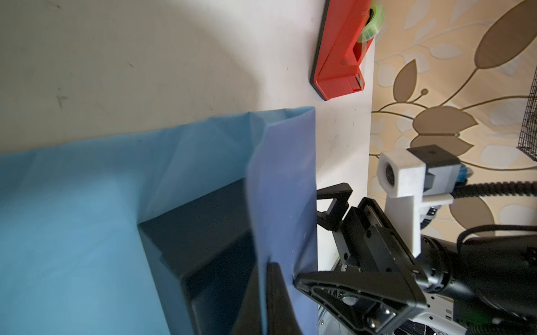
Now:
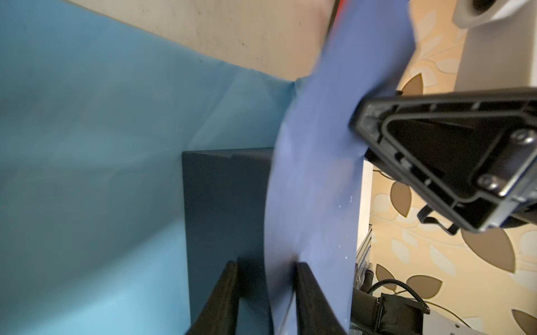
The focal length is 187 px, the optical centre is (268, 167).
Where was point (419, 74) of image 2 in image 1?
[413, 61]
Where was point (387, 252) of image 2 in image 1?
hidden
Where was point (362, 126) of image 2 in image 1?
moved
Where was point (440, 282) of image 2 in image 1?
hidden
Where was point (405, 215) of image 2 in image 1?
hidden
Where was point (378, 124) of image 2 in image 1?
moved
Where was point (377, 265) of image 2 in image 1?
hidden
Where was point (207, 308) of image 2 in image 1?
on the gripper
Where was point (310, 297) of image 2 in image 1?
on the gripper
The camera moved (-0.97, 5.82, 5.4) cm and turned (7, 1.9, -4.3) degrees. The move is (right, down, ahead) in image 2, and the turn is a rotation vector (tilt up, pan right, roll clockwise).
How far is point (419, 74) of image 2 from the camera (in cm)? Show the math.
In image 1: (413, 61)
Lens distortion: small, but non-square pixels can throw off triangulation
Depth ≈ 53.9 cm
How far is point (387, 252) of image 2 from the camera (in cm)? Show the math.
In image 1: hidden, so can't triangulate
Depth ≈ 65.3 cm
